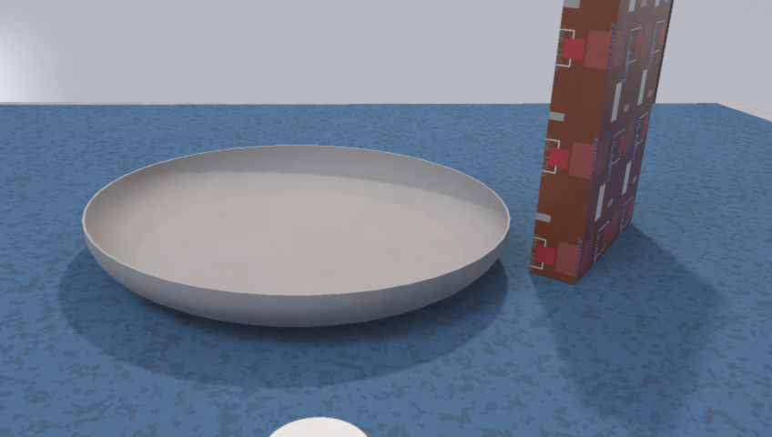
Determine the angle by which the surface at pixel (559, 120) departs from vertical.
0 deg.

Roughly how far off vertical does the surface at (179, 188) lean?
48 deg.

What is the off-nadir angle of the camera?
69 deg.

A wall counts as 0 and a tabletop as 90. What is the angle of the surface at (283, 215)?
90 deg.

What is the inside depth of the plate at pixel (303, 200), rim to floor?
0.03 m.

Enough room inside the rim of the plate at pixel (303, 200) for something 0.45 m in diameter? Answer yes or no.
No.

